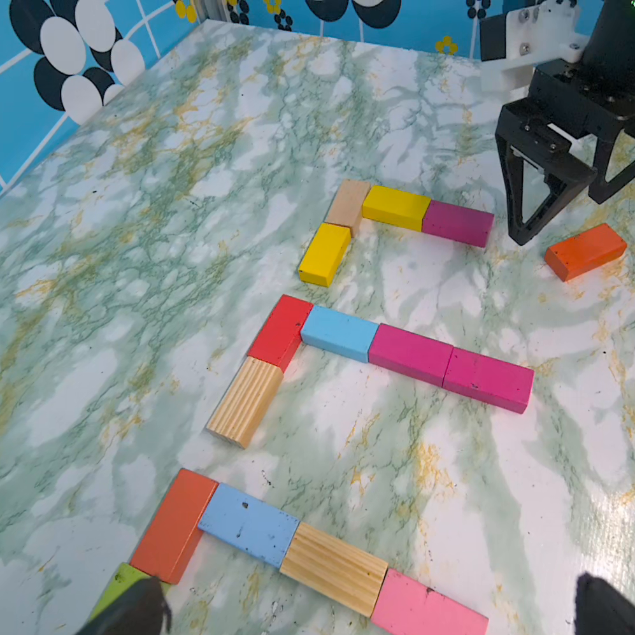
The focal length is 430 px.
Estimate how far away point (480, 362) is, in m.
0.316
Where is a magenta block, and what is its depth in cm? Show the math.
Position in the image: (490, 380)
Edge pixels: (447, 367), (530, 393)
Apparent span = √((530 - 447)² + (393 - 367)²) = 87 px
True span ≈ 5.9 cm
Distance from the camera = focal length × true span / apparent span = 430 × 5.9 / 87 = 29.2 cm
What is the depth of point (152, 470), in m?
0.307
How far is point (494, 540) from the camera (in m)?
0.270
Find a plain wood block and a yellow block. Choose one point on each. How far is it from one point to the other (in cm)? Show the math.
Plain wood block: at (337, 569), depth ≈ 25.5 cm
Yellow block: at (324, 256), depth ≈ 38.0 cm
Gap across the image ≈ 20.3 cm
Depth gap = 38.0 - 25.5 = 12.5 cm
Total distance = √(gap across the image² + depth gap²) = √(20.3² + 12.5²) = 23.8 cm
